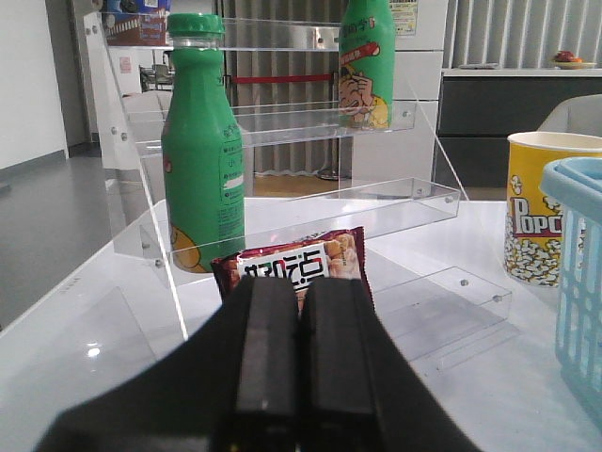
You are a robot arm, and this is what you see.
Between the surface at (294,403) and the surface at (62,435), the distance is 1.3 inches.
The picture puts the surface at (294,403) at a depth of 2.9 inches.
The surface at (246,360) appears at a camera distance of 3.2 inches.
